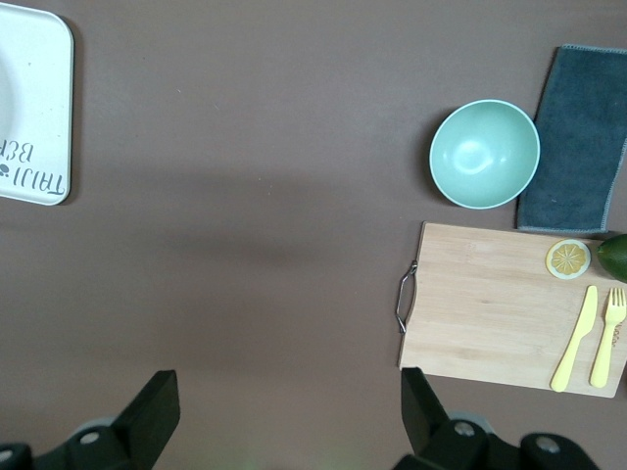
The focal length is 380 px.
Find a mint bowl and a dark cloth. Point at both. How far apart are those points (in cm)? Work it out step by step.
Mint bowl: at (484, 155), depth ≈ 50.6 cm
Dark cloth: at (578, 138), depth ≈ 49.9 cm
Gap across the image ≈ 12.5 cm
Depth gap = 50.6 - 49.9 = 0.7 cm
Distance = sqrt(gap across the image^2 + depth gap^2) = sqrt(12.5^2 + 0.7^2) = 12.5 cm
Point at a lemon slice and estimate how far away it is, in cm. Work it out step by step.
Pixel: (569, 258)
Edge pixels: (546, 259), (590, 259)
Apparent span = 590 - 546 = 44 px
True span ≈ 5.9 cm
Depth = focal length * true span / apparent span = 380 * 5.9 / 44 = 51.0 cm
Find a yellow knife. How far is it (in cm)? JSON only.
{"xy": [573, 338], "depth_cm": 55.3}
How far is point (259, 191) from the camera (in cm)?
54.8
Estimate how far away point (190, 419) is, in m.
0.65
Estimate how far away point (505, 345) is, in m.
0.56
